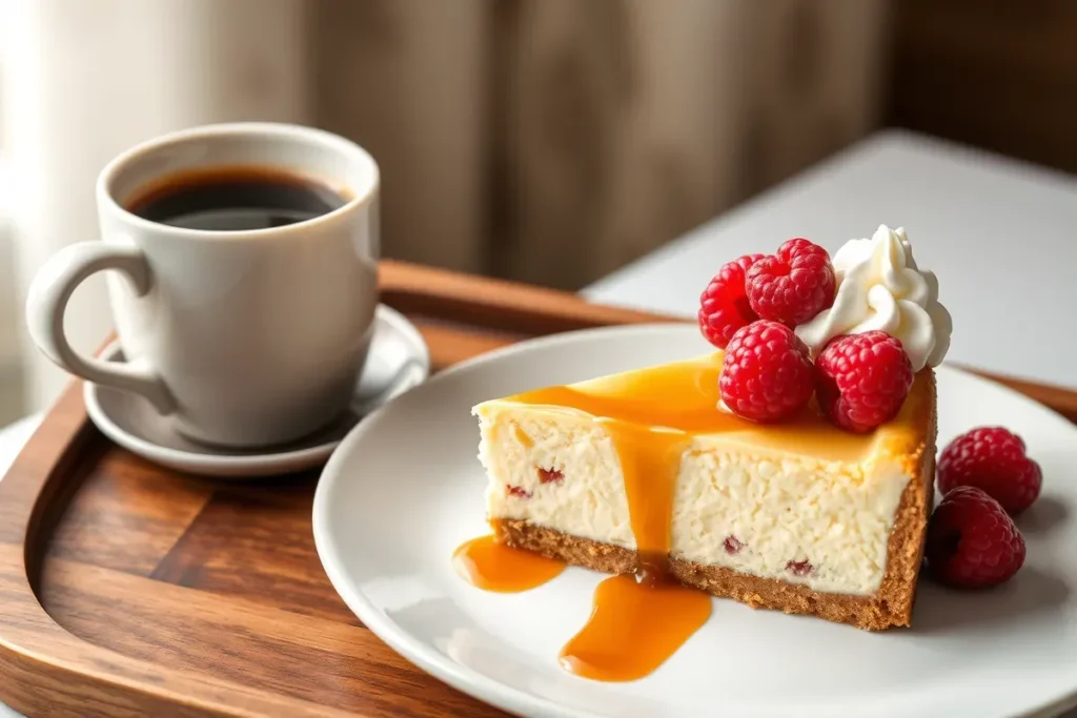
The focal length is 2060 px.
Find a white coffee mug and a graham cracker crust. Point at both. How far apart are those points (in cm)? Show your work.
White coffee mug: at (227, 290), depth ≈ 54.1 cm
Graham cracker crust: at (772, 588), depth ≈ 52.9 cm
Difference in the image plane ≈ 16.1 cm
Depth difference = 54.1 - 52.9 = 1.2 cm
Total distance = √(difference in the image plane² + depth difference²) = √(16.1² + 1.2²) = 16.1 cm
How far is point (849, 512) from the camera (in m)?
0.517
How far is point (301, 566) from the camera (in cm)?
53.2
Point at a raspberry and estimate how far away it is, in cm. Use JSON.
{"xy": [766, 372], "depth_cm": 50.7}
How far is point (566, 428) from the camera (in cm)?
53.7
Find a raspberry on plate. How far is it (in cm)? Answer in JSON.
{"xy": [973, 540], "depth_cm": 50.8}
